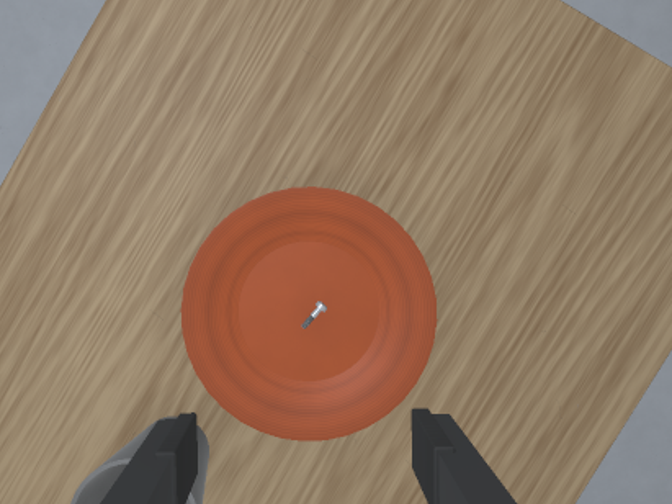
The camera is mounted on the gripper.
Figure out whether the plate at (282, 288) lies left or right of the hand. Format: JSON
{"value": "left"}
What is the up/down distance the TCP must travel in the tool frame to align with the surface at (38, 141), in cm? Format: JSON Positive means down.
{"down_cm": -13.3}
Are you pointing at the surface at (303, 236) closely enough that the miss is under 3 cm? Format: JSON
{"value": false}
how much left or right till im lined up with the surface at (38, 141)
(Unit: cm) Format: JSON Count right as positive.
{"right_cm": -21.7}
